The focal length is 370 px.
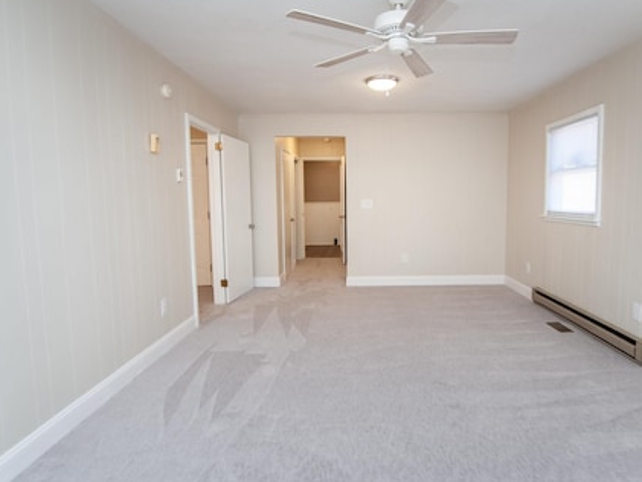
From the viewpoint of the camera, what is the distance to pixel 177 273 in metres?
3.49

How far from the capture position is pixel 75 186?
225cm

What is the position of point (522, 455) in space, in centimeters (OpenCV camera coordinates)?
(98, 104, 174)

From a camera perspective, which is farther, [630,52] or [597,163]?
[597,163]

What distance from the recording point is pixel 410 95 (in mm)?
4107

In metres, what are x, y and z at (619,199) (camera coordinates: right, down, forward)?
(2.46, -0.34, 2.80)

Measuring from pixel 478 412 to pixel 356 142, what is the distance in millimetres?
3829

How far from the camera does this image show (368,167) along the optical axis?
202 inches

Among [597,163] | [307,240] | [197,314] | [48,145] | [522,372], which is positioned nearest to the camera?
[48,145]

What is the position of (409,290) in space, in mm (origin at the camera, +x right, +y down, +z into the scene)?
(1236, 672, 4996)

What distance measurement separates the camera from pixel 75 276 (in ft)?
7.43

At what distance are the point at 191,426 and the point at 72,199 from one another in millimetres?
1423

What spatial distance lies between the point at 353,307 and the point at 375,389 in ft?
6.14

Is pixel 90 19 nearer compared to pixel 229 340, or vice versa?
pixel 90 19

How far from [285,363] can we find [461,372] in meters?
1.30

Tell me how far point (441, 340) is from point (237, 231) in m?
2.76

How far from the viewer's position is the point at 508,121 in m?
4.91

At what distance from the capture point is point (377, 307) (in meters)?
4.27

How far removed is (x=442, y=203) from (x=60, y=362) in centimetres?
447

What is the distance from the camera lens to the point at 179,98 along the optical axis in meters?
3.48

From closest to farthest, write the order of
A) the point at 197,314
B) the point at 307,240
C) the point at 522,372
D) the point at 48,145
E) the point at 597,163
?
the point at 48,145 → the point at 522,372 → the point at 597,163 → the point at 197,314 → the point at 307,240

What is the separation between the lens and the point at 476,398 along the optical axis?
2267 mm

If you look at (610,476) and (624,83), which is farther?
(624,83)
